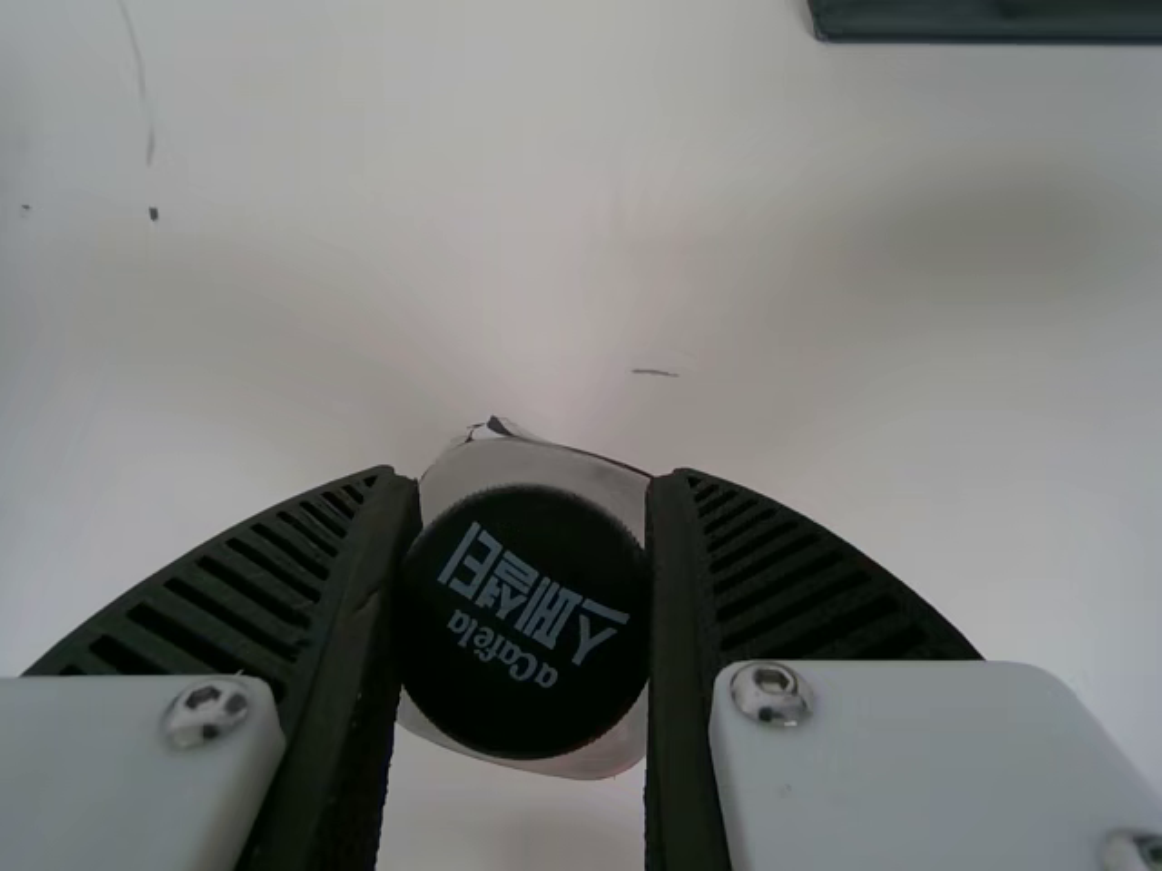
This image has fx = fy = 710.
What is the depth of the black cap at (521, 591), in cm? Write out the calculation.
Actual span ≈ 3.9 cm
Opposite edges: (521, 487), (521, 757)
Span in pixels = 757 - 487 = 270 px
Distance from the camera = focal length * actual span / span in pixels = 710 * 3.9 / 270 = 10.3 cm
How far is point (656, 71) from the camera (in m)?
0.392
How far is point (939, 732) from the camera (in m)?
0.064
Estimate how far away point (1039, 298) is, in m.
0.391
